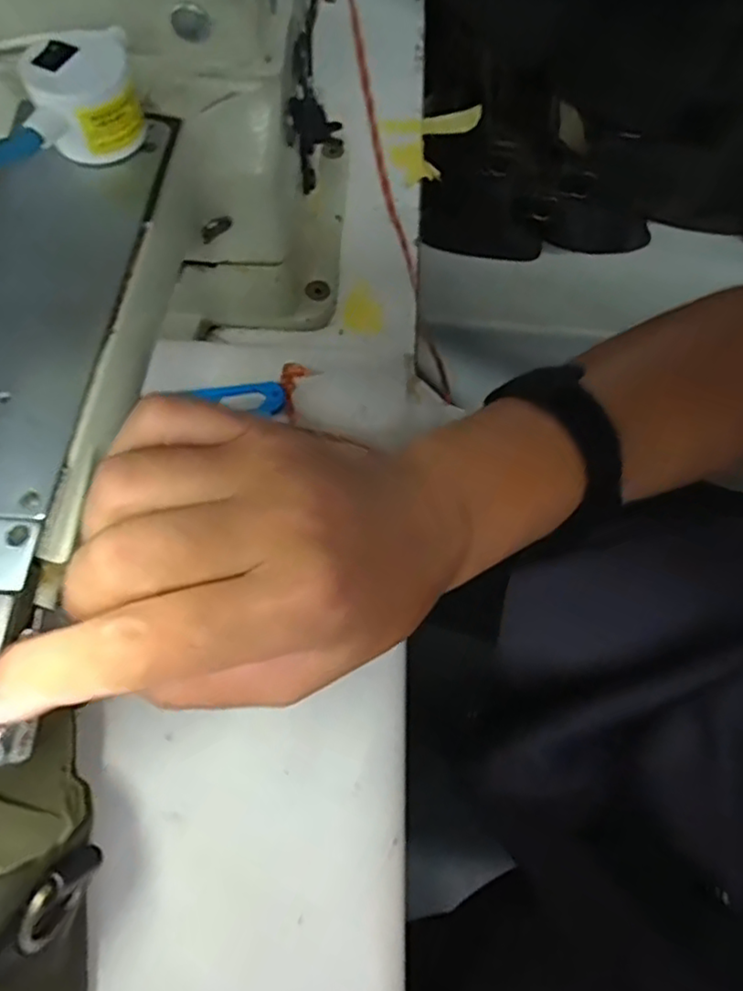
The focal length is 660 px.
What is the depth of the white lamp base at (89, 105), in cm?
24.5
